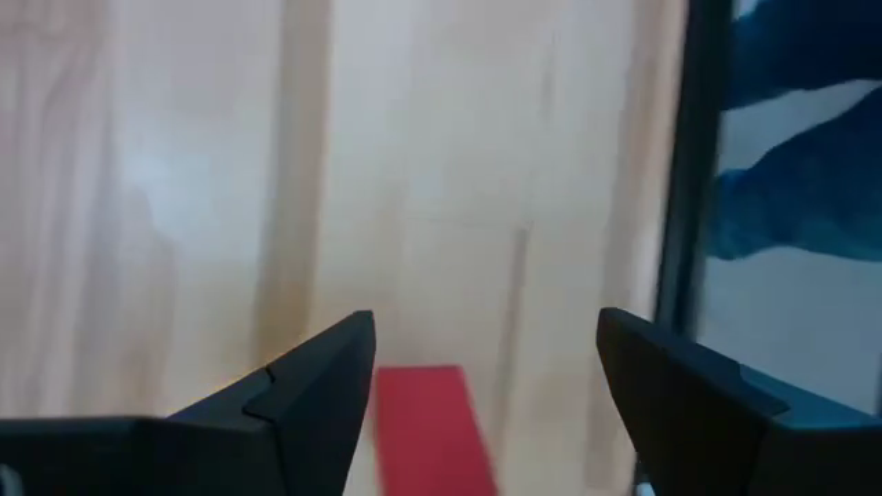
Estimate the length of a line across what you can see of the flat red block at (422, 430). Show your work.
Real size ~ 3.1 cm
Endpoints: (376, 430), (480, 430)
Size in pixels = 480 - 376 = 104 px
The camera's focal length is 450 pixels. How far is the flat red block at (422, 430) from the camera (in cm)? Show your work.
Distance = focal length * real size / size in pixels = 450 * 3.1 / 104 = 13.4 cm
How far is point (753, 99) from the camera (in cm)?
17.6
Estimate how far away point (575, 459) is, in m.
0.171
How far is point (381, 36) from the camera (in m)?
0.143
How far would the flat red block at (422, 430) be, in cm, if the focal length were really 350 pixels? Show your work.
Distance = focal length * real size / size in pixels = 350 * 3.1 / 104 = 10.4 cm
